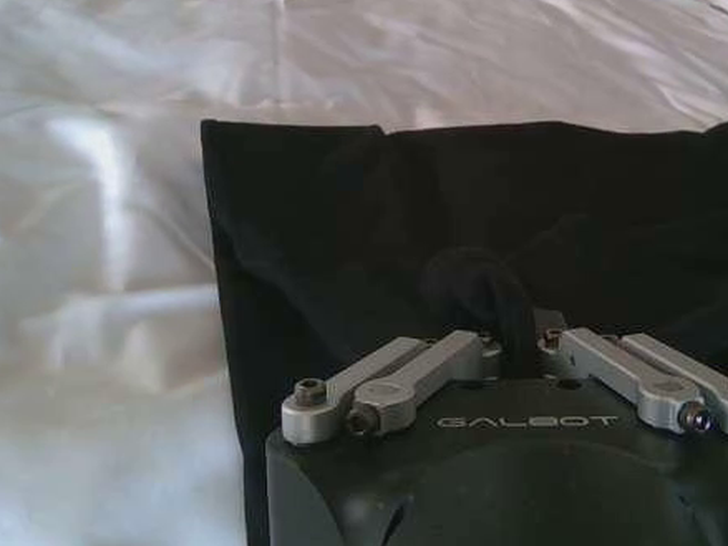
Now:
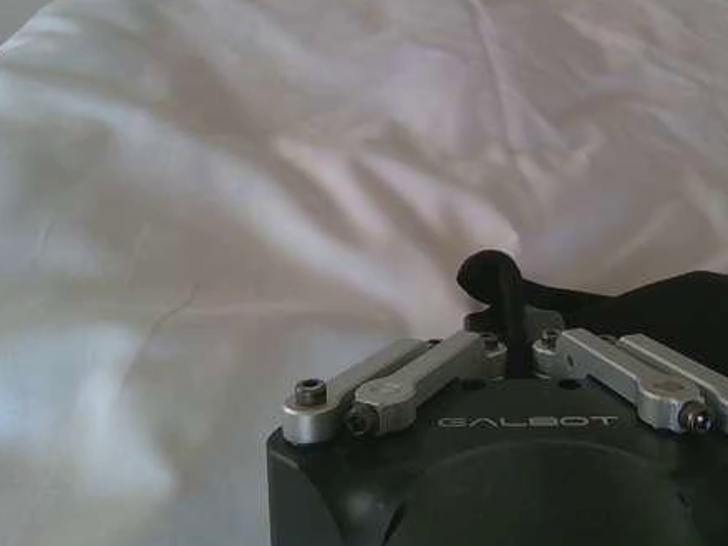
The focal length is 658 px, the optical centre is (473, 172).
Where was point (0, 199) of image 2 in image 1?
out of view
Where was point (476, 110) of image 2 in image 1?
[258, 76]
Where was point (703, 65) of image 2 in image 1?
[466, 39]
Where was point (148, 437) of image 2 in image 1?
out of view
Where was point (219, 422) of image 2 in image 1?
[36, 222]
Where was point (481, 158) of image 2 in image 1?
[253, 103]
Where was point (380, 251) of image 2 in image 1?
[157, 149]
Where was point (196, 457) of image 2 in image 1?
[21, 235]
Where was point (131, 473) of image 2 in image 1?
out of view
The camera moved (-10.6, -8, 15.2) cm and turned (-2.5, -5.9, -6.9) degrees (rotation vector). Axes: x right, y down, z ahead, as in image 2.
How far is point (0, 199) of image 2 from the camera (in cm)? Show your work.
In image 1: out of view, so can't triangulate
Depth ≈ 23.1 cm
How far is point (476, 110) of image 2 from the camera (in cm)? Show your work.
In image 1: (258, 76)
Lens distortion: small
Corrected for the turn = (258, 76) rotated by (2.5, 5.9, 6.9) degrees = (344, 29)
Shift in x = 344 − 476 = -132 px
Pixels from centre = 344 − 473 = -129 px
Depth = (focal length × move right − pixels from centre × move ahead) ÷ shift = (658 × (-10.6) − (-129) × 15.2) ÷ (-132) = (-6974.8 − (-1960.8)) ÷ (-132) = -5014 ÷ (-132) = 38.0 cm
